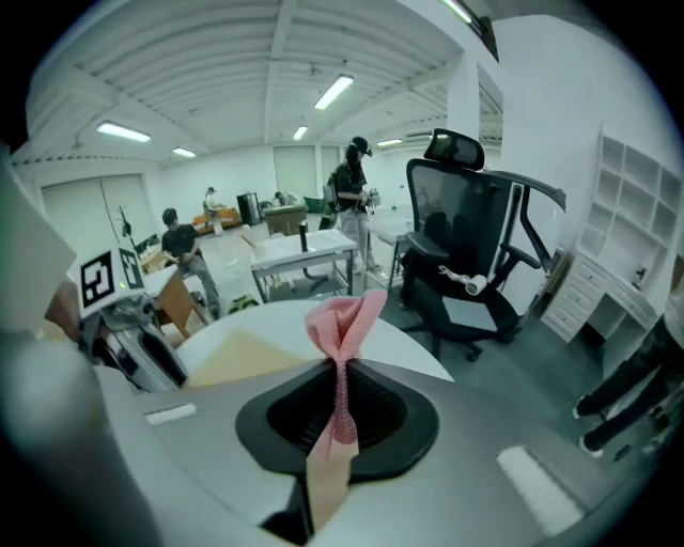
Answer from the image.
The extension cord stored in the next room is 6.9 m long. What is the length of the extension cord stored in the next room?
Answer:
The extension cord stored in the next room is 6.9 m long.
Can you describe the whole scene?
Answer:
This is a wide fisheye view of a bright, white-walled workspace with lights on the ceiling. Several people are sitting or standing among tables, an office chair and a white desk with shelves. In the foreground, a pink piece of fabric is bunched up near the gripper.
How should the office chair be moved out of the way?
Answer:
Hold it by the backrest or frame and roll it slowly, making sure the items on its seat don't fall off.
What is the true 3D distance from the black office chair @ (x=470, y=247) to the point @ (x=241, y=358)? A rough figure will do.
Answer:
112 cm.
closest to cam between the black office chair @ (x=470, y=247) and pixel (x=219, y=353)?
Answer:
Pixel (x=219, y=353).
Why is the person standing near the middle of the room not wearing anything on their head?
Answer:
The person standing there is actually wearing a dark cap.
